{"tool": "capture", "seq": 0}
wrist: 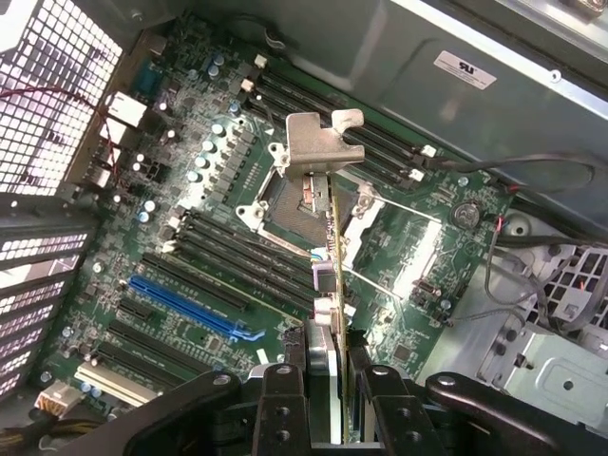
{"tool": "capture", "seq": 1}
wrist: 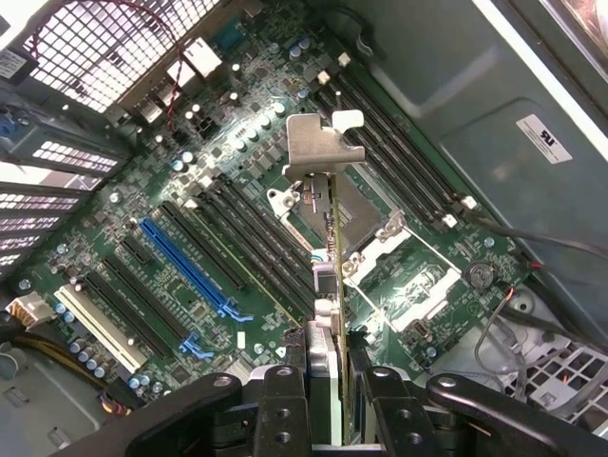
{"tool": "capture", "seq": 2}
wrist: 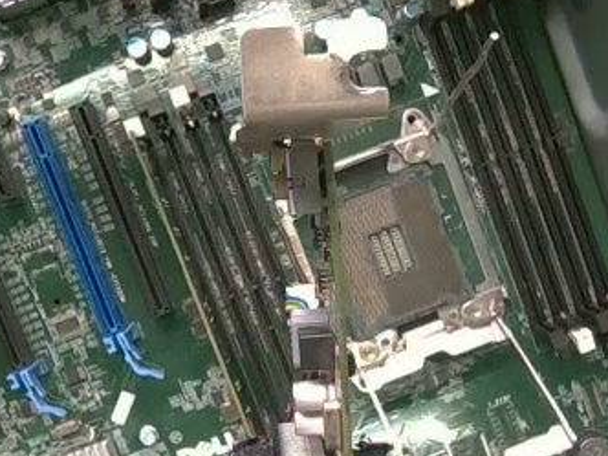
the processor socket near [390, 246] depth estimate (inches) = 11.7
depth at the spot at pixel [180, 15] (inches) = 11.4
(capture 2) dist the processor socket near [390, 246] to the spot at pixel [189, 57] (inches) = 4.4
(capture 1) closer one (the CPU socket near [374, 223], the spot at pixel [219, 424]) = spot at pixel [219, 424]
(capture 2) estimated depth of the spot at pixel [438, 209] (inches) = 11.8
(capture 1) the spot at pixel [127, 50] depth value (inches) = 8.7
